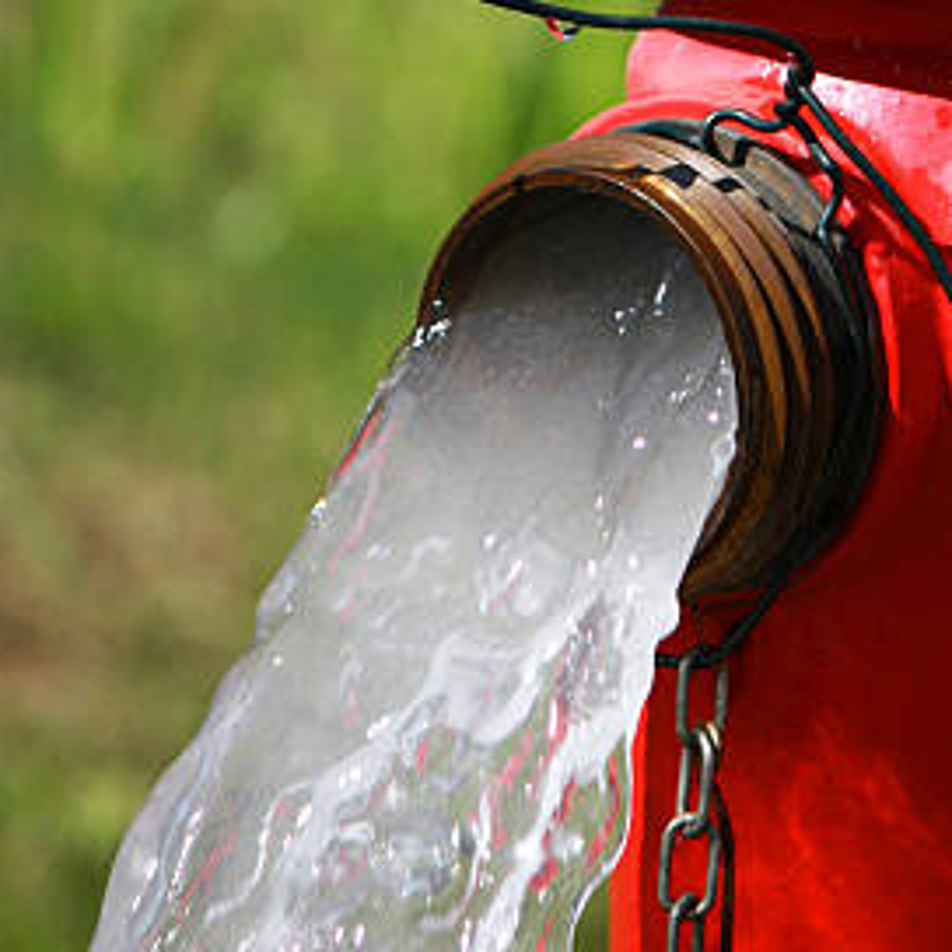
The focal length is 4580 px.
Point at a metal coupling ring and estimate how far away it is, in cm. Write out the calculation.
Position in the image: (757, 313)
Opposite edges: (600, 138), (852, 509)
Apparent size = sqrt((852 - 600)**2 + (509 - 138)**2) = 448 px
True size ~ 7.9 cm
Depth = focal length * true size / apparent size = 4580 * 7.9 / 448 = 80.8 cm
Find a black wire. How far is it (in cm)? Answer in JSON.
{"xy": [785, 117], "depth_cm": 81.8}
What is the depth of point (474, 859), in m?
0.839
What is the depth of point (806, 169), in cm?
82.7
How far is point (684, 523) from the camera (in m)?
0.811
